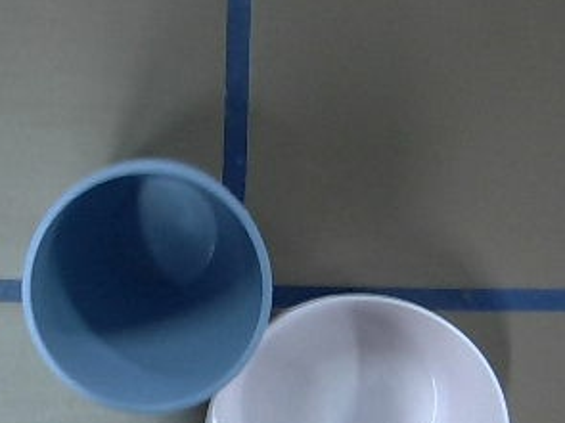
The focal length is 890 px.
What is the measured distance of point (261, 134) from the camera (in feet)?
1.081

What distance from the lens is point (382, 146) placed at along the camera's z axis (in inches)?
13.20

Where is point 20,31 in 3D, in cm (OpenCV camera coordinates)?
(-9.5, -6.6, 31.6)

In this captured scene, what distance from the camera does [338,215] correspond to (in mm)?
337

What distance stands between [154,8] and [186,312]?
0.375 ft

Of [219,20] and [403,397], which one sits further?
[403,397]

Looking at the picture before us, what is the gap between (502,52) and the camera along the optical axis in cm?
33.6

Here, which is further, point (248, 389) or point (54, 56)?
point (248, 389)

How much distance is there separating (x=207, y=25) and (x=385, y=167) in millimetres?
84

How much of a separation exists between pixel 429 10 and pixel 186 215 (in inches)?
4.60

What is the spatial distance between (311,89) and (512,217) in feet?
0.297

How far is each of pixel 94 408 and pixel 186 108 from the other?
121mm

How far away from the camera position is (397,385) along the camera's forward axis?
34.4 cm

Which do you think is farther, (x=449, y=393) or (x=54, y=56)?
(x=449, y=393)

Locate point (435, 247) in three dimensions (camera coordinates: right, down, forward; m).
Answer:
(0.058, 0.014, 0.343)

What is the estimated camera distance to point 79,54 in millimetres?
319

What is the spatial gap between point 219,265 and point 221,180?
0.033 m

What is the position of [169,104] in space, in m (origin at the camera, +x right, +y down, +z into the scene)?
(-0.042, -0.039, 0.324)

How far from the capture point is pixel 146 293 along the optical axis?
1.112 ft

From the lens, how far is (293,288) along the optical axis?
340 millimetres

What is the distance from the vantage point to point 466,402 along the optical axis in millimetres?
340
